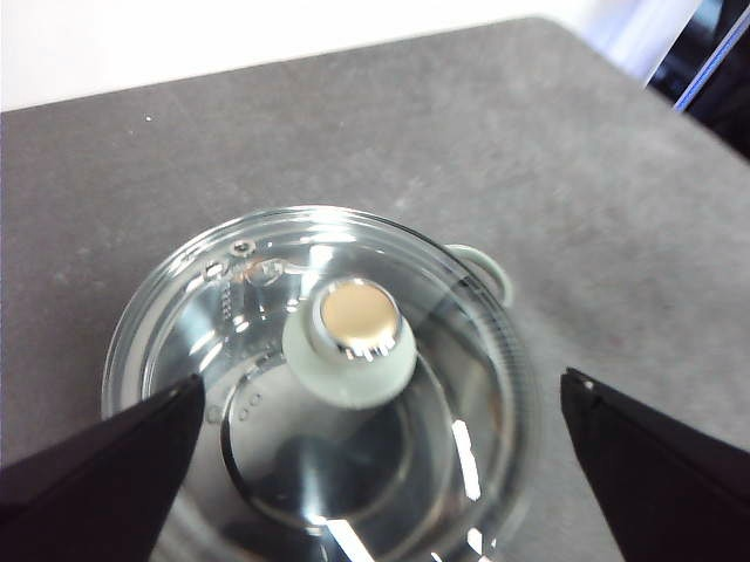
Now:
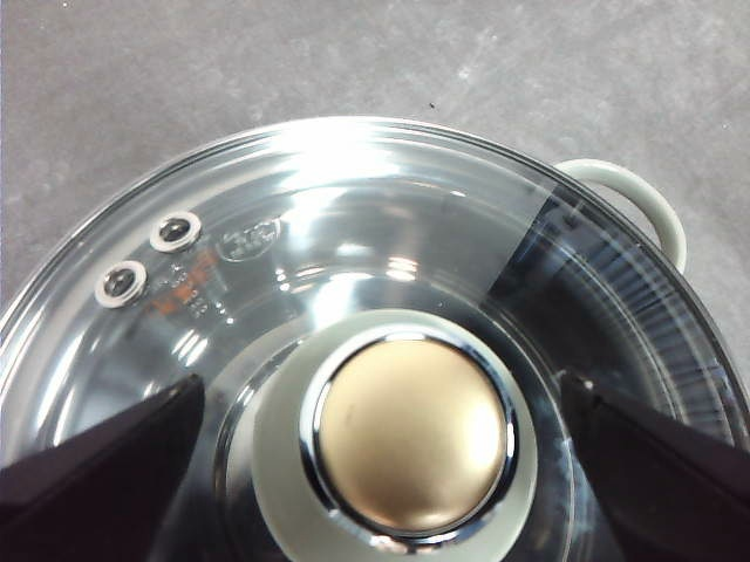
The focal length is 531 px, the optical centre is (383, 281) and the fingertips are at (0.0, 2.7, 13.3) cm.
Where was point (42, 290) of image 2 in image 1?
[167, 270]
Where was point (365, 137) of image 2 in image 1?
[339, 218]
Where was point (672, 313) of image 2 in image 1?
[499, 325]
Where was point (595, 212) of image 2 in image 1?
[461, 270]
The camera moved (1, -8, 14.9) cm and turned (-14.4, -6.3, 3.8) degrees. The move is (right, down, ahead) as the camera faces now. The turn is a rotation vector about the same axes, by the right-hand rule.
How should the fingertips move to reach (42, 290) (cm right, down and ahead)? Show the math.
In image 1: (167, 270)
Lens distortion: small
Corrected for the turn = (167, 270) rotated by (14.4, 6.3, -3.8) degrees = (222, 149)
Shift in x = 222 − 42 = 180 px
Pixels from centre = 222 − 383 = -161 px
Depth = (focal length × move right − pixels from centre × move ahead) / shift = (531 × 1 − (-161) × 14.9) / 180 = (531 − (-2398.9)) / 180 = 2929.9 / 180 = 16.3 cm
Right of the camera = (x − centre x) × depth / focal length = (42 − 383) × 16.3 / 531 = -10.5 cm
Down from the camera = (y − centre y) × depth / focal length = (290 − 281) × 16.3 / 531 = 0.3 cm
Offset = (right, down, depth) − fingertips = (-10.5, 0.3, 16.3) − (0.0, 2.7, 13.3) = (-10.5, -2.4, 3.0) cm
Between the fingers? no
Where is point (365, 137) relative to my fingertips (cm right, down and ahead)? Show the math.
In image 1: (339, 218)
Lens distortion: small
Corrected for the turn = (339, 218) rotated by (14.4, 6.3, -3.8) degrees = (388, 77)
Shift in y = 77 − 137 = -60 px
Pixels from centre = 77 − 281 = -204 px
Depth = (focal length × move down − pixels from centre × move ahead) / shift = (531 × (-8) − (-204) × 14.9) / (-60) = (-4248 − (-3039.6)) / (-60) = -1208.4 / (-60) = 20.1 cm
Right of the camera = (x − centre x) × depth / focal length = (365 − 383) × 20.1 / 531 = -0.7 cm
Down from the camera = (y − centre y) × depth / focal length = (137 − 281) × 20.1 / 531 = -5.5 cm
Offset = (right, down, depth) − fingertips = (-0.7, -5.5, 20.1) − (0.0, 2.7, 13.3) = (-0.7, -8.2, 6.8) cm
Between the fingers? no
